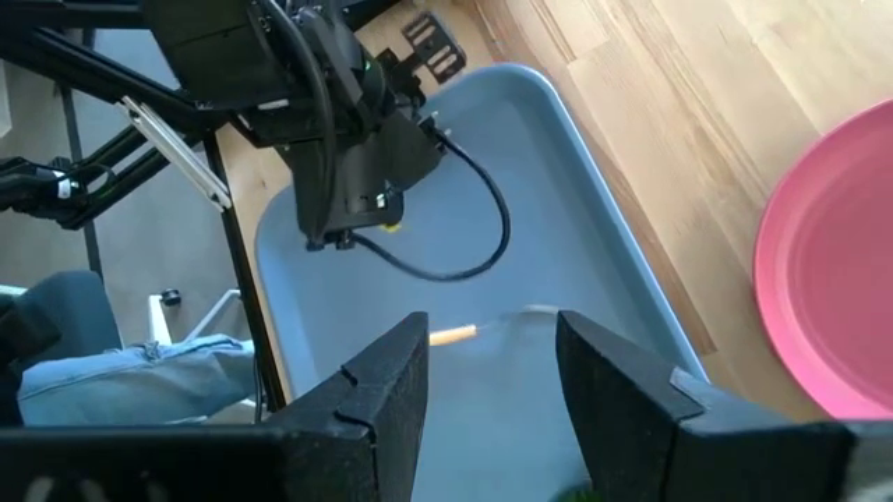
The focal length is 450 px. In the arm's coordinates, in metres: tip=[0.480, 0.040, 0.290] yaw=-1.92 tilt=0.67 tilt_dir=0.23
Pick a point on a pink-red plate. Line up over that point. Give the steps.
Pink-red plate: pixel (823, 258)
Where the gripper would land: (610, 335)
Gap right in the picture ≈ 0.150 m
Gap up in the picture ≈ 0.053 m
Picture right, in the arm's axes = (cos(yaw), sin(yaw)) = (cos(-1.92), sin(-1.92)) = (-0.342, -0.940)
Picture up, in the arm's axes = (-sin(yaw), cos(yaw)) = (0.940, -0.342)
Move = gap right × picture right + gap up × picture up = 0.150 × (-0.342, -0.940) + 0.053 × (0.940, -0.342) = (-0.001, -0.159) m
New position = tip + move = (0.480, 0.040) + (-0.001, -0.159) = (0.479, -0.119) m
Length of the move = √((-0.001)² + (-0.159)²) = 0.159 m
Lined up before the move (within 0.02 m)? 0.159 ≥ 0.02, so no
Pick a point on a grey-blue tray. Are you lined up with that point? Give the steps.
Grey-blue tray: pixel (500, 452)
Where the gripper would land: (610, 335)
Gap right in the picture ≈ -0.096 m
Gap up in the picture ≈ -0.101 m
Picture right, in the arm's axes = (cos(yaw), sin(yaw)) = (cos(-1.92), sin(-1.92)) = (-0.342, -0.940)
Picture up, in the arm's axes = (-sin(yaw), cos(yaw)) = (0.940, -0.342)
Move = gap right × picture right + gap up × picture up = -0.096 × (-0.342, -0.940) + (-0.101) × (0.940, -0.342) = (-0.062, 0.125) m
New position = tip + move = (0.480, 0.040) + (-0.062, 0.125) = (0.418, 0.165) m
Length of the move = √((-0.062)² + 0.125²) = 0.140 m
Lined up (within 0.02 m)? 0.140 ≥ 0.02, so no
